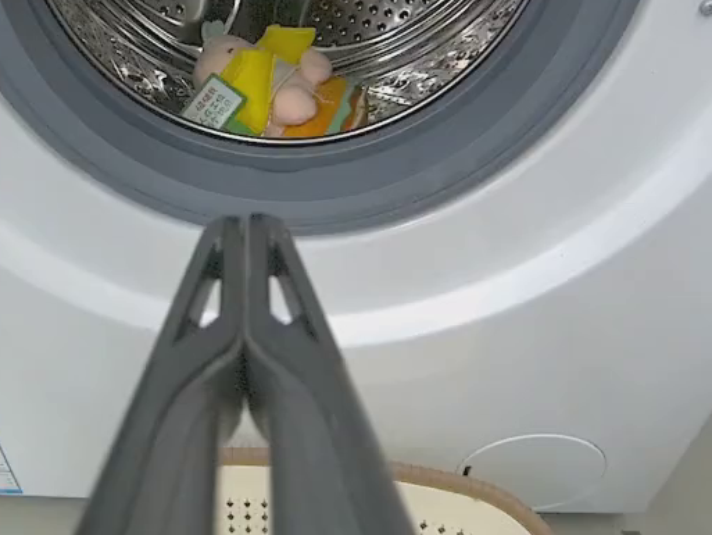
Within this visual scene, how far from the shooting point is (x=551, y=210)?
16.38 inches

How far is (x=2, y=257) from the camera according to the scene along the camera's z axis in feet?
1.31

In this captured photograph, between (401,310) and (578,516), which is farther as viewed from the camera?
(578,516)

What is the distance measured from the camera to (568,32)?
0.34 metres

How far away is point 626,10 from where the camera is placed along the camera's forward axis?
33.7 centimetres

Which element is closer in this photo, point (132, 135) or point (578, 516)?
point (132, 135)

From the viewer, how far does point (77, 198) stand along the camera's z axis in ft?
1.29

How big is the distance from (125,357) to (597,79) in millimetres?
340

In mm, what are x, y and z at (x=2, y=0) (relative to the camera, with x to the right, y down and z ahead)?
(-177, -133, 307)

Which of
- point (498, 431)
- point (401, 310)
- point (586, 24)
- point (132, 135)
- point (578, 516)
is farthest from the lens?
point (578, 516)

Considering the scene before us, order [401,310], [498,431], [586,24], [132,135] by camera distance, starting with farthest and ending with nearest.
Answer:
[498,431], [401,310], [132,135], [586,24]

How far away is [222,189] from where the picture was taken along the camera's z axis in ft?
1.33

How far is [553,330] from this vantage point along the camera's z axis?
45.7cm

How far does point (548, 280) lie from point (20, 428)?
0.40 meters

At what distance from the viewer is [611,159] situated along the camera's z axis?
394 millimetres

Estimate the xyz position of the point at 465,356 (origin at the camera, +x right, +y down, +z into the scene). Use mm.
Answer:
(69, 58, 471)

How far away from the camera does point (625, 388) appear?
0.50 metres

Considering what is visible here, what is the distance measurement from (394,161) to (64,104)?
0.642ft

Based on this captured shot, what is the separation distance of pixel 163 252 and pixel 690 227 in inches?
12.19

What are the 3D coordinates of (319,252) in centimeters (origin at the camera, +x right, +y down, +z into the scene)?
(-2.5, -0.9, 43.0)

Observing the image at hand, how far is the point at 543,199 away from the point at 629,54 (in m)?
0.09

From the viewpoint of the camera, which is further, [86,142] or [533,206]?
[533,206]

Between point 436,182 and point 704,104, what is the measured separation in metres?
0.14
